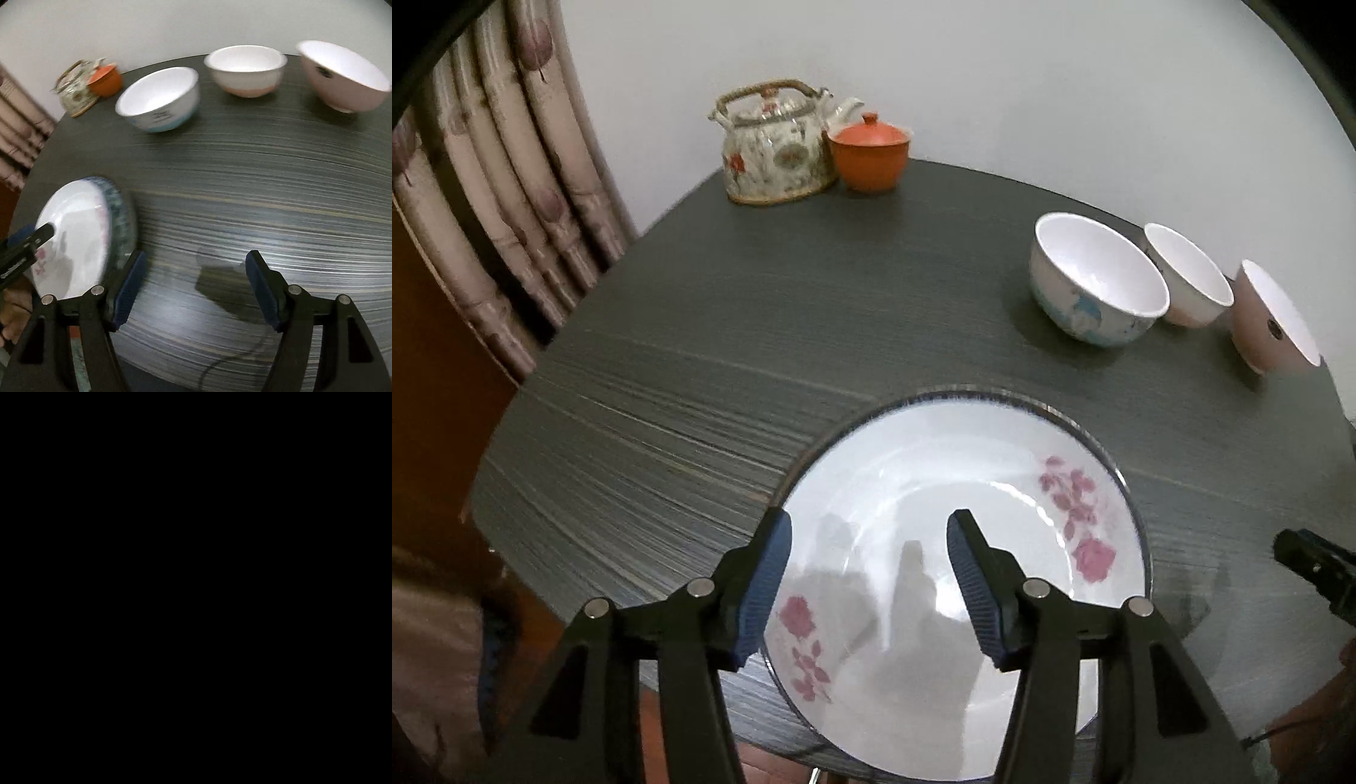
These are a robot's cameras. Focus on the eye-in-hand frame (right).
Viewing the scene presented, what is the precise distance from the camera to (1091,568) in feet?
0.473

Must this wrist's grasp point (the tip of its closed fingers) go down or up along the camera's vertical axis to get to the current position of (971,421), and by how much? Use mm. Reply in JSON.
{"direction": "up", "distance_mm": 32}

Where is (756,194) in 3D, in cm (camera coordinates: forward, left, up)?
(32.6, 11.6, 23.1)

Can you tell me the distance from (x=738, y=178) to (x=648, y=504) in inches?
12.91

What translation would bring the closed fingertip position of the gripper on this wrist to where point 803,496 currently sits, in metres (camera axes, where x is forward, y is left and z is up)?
(0.021, 0.027, 0.001)

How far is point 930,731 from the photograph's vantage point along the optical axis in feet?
0.372

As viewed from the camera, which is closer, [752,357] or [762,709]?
[762,709]

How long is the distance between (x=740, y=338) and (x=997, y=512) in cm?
19.7

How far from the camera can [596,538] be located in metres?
0.174

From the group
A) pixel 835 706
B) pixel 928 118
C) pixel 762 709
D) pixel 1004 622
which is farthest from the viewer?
pixel 928 118

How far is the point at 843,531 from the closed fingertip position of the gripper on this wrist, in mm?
36

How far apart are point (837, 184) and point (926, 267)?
0.584 ft

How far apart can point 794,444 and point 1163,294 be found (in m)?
0.277

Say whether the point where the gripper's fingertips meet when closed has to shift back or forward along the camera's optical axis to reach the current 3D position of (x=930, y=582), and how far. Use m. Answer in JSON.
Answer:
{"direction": "forward", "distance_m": 0.025}

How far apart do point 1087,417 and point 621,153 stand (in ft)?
2.726

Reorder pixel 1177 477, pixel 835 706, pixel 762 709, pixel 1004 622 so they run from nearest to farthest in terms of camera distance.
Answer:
pixel 1004 622
pixel 835 706
pixel 762 709
pixel 1177 477

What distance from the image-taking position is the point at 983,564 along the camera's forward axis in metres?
0.087

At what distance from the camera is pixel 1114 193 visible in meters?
0.334

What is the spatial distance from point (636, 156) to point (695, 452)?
2.151 ft

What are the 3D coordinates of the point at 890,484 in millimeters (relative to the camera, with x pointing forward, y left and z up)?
(172, -11, -32)

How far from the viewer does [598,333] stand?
0.838ft

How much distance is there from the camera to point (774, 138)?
27.9 cm

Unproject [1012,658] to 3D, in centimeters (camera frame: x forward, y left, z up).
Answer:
(6.2, -3.1, -5.2)

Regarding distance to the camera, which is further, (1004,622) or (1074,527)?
(1074,527)

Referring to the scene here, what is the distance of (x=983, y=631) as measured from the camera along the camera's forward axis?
76 mm

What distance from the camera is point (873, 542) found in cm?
16.3

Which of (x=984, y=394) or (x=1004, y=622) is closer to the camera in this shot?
(x=1004, y=622)
